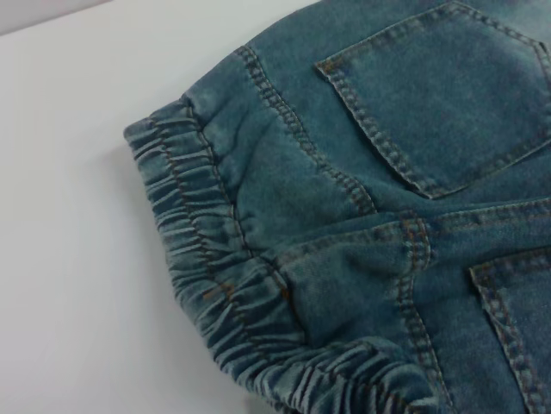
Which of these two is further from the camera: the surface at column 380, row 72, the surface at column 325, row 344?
I'd go with the surface at column 380, row 72.
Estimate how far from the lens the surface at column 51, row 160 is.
It's 310 millimetres away.
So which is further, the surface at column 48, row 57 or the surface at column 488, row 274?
The surface at column 48, row 57 is the farther one.
